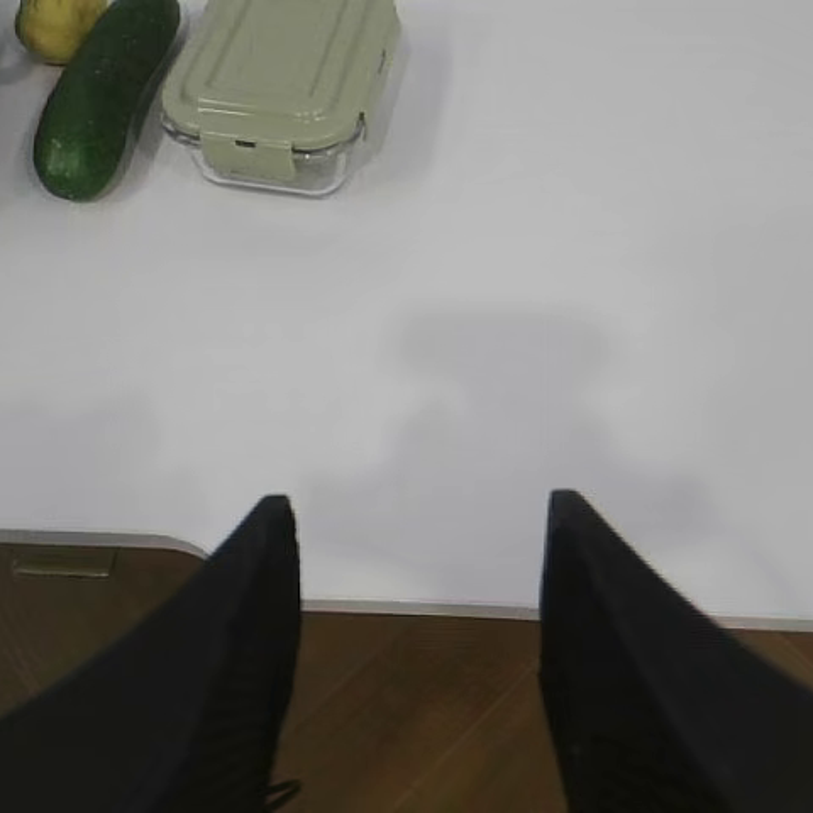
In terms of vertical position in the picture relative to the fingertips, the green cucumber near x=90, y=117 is further up.
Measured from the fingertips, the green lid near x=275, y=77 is 34.8 centimeters away.
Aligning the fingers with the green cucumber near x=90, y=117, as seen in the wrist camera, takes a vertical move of 1.6 centimeters up.
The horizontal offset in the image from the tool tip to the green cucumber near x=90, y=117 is 16.0 centimeters left.
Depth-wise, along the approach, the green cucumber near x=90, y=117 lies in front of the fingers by 35.0 centimeters.
